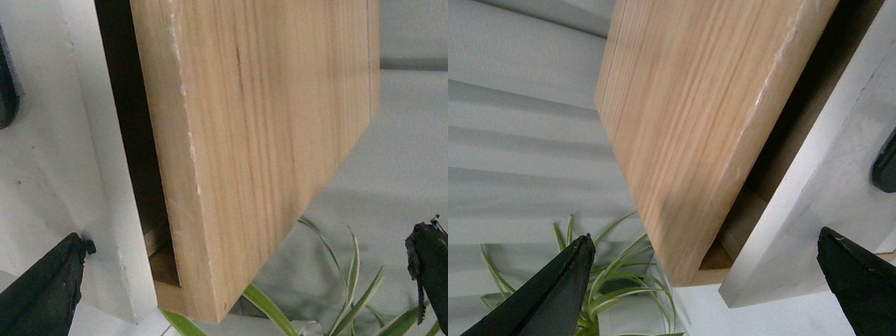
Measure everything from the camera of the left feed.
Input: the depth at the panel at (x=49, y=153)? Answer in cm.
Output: 9.8 cm
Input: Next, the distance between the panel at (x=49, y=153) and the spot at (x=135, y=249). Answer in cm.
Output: 3.3 cm
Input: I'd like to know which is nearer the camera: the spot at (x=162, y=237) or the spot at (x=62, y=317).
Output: the spot at (x=62, y=317)
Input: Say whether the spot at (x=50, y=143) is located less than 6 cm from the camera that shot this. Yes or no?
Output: no
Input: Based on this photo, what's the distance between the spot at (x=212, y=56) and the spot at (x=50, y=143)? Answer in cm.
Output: 4.6 cm
